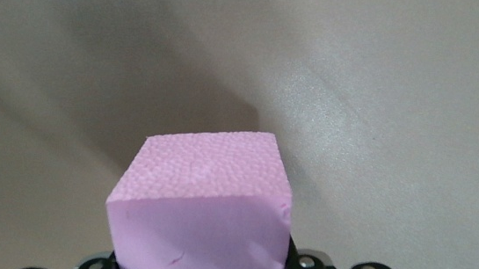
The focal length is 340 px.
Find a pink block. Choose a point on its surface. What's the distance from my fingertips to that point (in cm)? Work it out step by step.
Where the fingertips would meet: at (210, 228), depth ≈ 16.4 cm
Pink block: at (199, 208), depth ≈ 10.6 cm
Ahead = object depth - fingertip depth = 10.6 - 16.4 = -5.8 cm
Right of the fingertips ≈ 0.0 cm
Down from the fingertips ≈ -2.7 cm
Total distance = sqrt(ahead^2 + right^2 + down^2) = sqrt((-5.8)^2 + 0.0^2 + (-2.7)^2) = 6.4 cm
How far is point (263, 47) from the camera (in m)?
0.19
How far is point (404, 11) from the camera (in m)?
0.18
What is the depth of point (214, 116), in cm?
19.4
